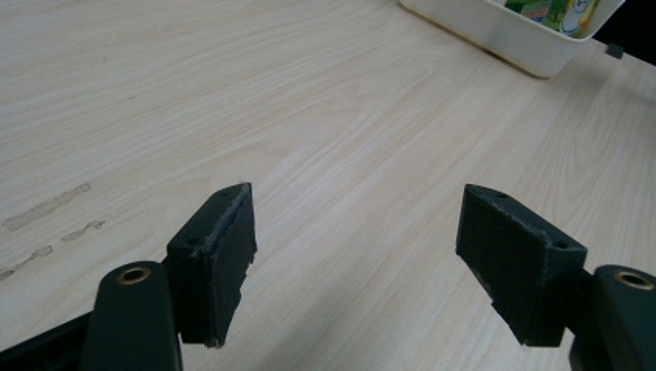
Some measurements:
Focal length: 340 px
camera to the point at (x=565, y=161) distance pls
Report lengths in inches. It's about 11.1 in away.
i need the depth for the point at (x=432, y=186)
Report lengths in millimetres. 234 mm.
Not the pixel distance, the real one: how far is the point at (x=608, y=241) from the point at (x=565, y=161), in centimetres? I get 7.9 cm.
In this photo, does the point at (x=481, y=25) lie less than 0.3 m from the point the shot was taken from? No
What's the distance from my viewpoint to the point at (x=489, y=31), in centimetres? Roughly 37.3 cm from the viewpoint.
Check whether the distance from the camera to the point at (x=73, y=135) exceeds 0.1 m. Yes
